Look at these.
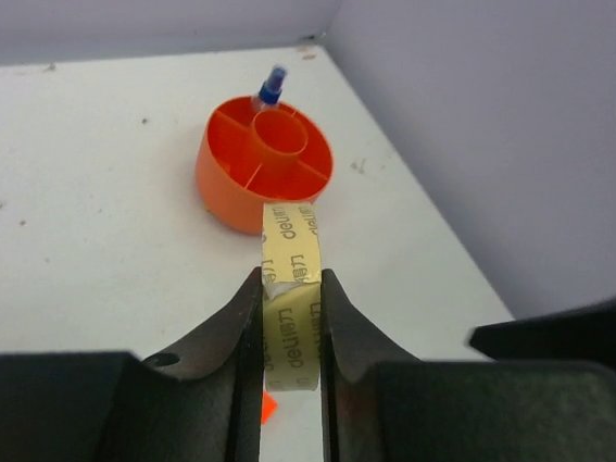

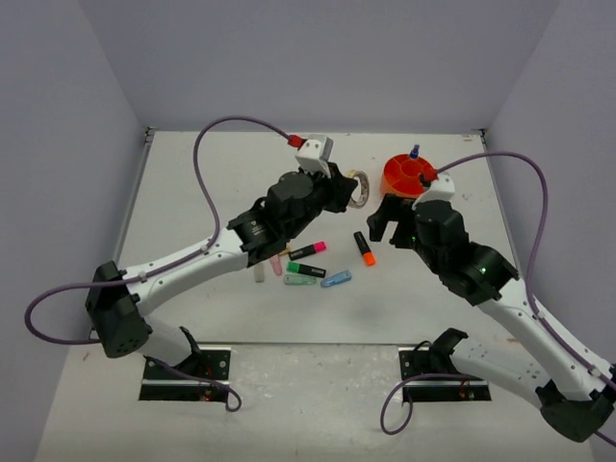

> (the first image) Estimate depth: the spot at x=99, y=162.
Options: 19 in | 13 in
19 in
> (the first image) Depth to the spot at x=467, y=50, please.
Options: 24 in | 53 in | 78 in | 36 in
24 in
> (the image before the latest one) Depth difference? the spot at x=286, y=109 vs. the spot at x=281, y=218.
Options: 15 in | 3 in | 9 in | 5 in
15 in
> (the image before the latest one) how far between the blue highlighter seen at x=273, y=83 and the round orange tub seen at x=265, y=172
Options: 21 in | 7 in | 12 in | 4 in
4 in
